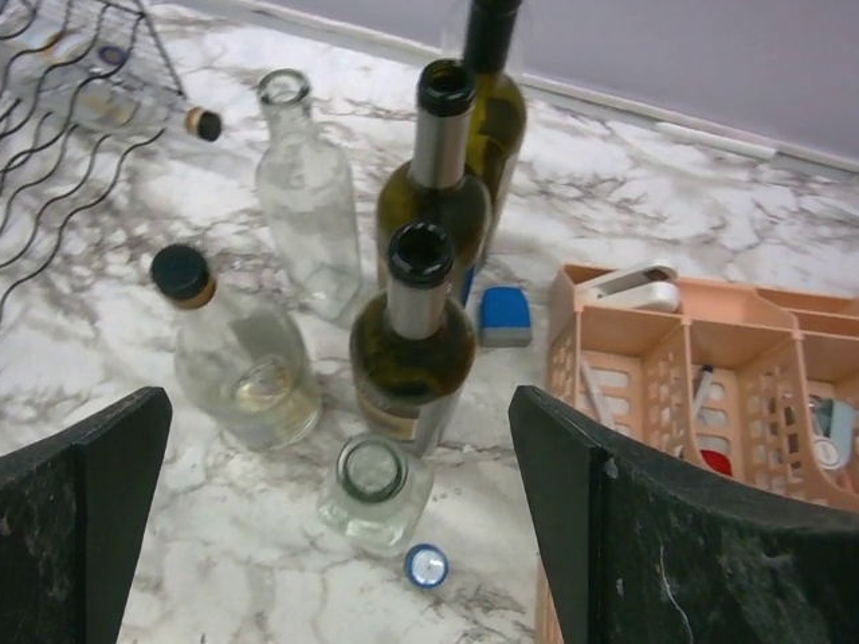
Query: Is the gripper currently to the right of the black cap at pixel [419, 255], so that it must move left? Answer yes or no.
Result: No
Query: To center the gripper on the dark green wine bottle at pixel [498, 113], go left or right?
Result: My answer: right.
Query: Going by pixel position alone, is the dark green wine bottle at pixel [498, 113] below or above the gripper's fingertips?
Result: The dark green wine bottle at pixel [498, 113] appears above the gripper's fingertips in the photo.
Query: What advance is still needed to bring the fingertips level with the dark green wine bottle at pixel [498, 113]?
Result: About 262 mm along the axis.
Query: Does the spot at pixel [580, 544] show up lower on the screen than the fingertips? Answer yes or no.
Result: Yes.
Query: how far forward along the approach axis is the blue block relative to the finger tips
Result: 258 mm.
